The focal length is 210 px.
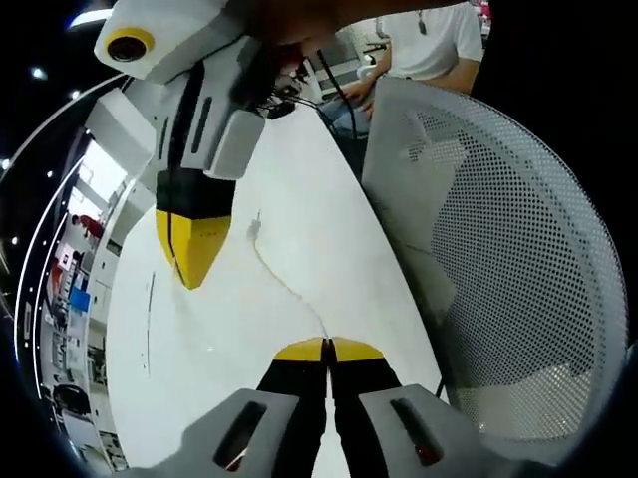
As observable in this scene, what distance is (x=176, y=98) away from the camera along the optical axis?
7.7 cm

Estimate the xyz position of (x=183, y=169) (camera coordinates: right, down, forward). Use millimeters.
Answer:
(-67, -34, 80)

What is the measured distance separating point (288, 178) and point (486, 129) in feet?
1.134

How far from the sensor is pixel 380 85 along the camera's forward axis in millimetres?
194

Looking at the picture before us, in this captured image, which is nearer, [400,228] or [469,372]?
[469,372]

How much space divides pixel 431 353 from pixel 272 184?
38.8 cm

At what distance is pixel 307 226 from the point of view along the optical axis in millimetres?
317

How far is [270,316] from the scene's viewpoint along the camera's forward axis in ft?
0.874

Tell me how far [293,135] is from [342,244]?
1.144 ft

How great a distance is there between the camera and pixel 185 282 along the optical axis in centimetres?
10.0

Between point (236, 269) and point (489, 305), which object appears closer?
point (489, 305)

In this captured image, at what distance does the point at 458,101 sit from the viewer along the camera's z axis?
0.125 meters

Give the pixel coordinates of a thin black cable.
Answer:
[345, 99]

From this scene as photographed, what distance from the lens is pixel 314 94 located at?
1.372 meters

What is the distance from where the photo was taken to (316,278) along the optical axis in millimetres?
270

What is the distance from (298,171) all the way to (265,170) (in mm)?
98

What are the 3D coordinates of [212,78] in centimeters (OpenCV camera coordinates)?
(-5.1, -7.4, 6.4)

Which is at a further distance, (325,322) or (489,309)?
(325,322)
